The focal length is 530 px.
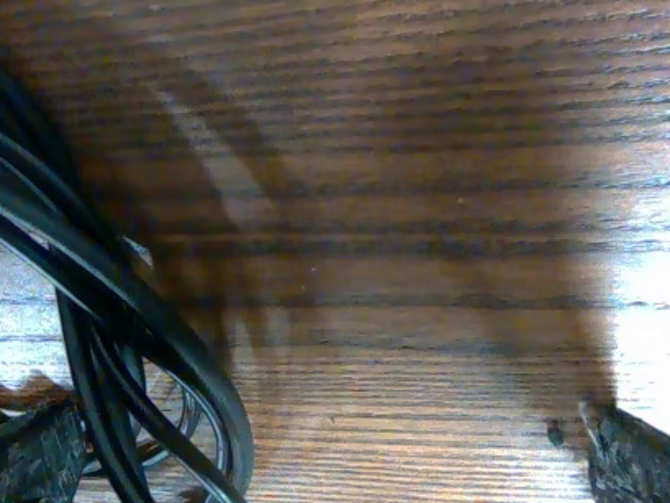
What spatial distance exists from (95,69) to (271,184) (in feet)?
0.12

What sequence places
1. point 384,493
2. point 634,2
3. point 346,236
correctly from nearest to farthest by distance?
1. point 634,2
2. point 346,236
3. point 384,493

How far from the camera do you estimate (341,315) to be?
0.10 metres

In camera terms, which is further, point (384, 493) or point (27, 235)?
point (384, 493)

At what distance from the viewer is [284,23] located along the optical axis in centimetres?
8.0

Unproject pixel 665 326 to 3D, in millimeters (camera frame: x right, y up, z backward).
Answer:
(55, -12, -87)

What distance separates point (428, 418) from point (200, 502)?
57 millimetres

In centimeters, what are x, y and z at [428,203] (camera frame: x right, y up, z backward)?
(1.5, 0.8, -8.7)

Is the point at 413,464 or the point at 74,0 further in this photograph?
the point at 413,464

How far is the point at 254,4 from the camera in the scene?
8.0 cm

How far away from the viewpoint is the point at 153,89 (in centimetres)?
8.8

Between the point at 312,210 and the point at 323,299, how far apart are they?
17 millimetres

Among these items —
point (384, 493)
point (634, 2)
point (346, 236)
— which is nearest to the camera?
point (634, 2)

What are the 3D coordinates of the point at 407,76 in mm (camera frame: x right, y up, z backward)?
(11, 27, -80)

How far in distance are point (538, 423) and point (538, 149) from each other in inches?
2.02

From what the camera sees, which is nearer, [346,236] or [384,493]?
[346,236]

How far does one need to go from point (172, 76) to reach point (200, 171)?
0.053ft

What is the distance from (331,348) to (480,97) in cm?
5.2

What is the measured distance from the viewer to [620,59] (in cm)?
7.4

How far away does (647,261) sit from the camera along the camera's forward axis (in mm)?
84

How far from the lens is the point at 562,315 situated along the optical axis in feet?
0.29

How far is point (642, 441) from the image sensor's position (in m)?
0.08

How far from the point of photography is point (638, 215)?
0.08 metres
